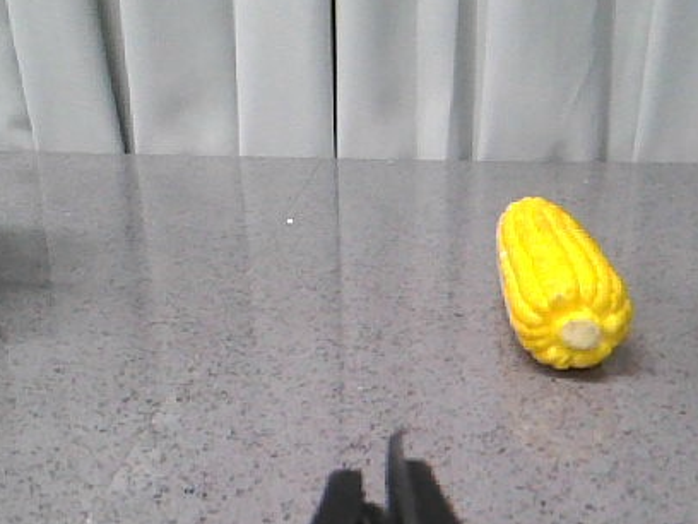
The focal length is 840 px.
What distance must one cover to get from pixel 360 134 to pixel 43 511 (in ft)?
1.774

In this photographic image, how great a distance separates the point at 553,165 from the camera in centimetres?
74.4

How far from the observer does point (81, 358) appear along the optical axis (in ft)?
1.284

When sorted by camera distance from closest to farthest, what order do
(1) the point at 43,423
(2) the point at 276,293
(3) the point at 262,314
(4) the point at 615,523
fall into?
(4) the point at 615,523
(1) the point at 43,423
(3) the point at 262,314
(2) the point at 276,293

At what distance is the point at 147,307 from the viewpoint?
1.474ft

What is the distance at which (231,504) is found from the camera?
0.929 ft

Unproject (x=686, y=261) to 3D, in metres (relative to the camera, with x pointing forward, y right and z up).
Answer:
(0.507, 0.204, 0.000)

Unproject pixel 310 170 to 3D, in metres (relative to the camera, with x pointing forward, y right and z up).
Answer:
(0.739, -0.033, 0.080)

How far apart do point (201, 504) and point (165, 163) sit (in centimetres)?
52.0

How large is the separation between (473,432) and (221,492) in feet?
0.328

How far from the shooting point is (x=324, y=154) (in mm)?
782

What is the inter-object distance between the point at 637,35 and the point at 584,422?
0.483 metres

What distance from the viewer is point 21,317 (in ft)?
1.436

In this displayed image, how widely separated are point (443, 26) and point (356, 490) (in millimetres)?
669

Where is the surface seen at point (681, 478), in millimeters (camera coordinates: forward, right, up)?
(294, 118, -77)

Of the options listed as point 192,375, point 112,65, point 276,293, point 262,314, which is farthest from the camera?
point 112,65

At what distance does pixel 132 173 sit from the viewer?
28.64 inches

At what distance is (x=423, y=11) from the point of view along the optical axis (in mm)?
726

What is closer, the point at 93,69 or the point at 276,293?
the point at 276,293

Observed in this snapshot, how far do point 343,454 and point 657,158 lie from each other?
0.542 m

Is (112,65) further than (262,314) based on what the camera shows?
Yes

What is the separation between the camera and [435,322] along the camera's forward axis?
425 mm

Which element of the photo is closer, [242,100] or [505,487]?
[505,487]
